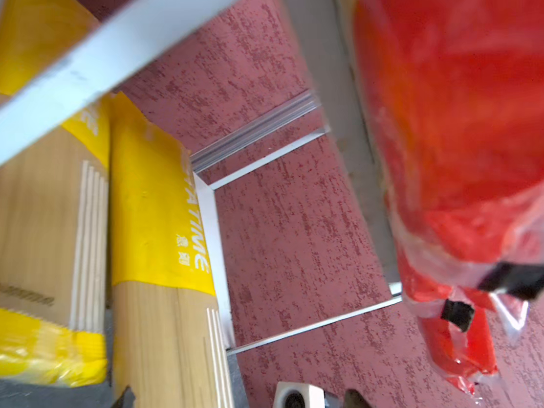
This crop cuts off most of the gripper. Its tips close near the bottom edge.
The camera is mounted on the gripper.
Is the package @ [169, 348] less than 0.23 m away from the gripper tips or not? (yes/no)
Yes.

